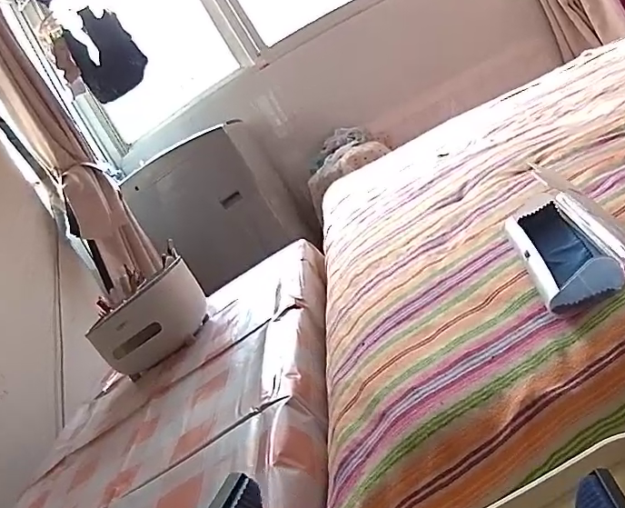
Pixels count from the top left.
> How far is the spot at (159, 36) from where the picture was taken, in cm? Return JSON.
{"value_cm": 269.6}
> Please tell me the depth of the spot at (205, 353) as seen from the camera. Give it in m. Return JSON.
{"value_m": 0.786}
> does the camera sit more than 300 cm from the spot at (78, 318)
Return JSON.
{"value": false}
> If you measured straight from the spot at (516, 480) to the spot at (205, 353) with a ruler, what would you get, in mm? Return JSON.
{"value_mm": 588}
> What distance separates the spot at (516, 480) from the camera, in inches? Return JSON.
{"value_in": 10.2}
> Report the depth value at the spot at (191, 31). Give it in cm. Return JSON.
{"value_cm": 268.5}
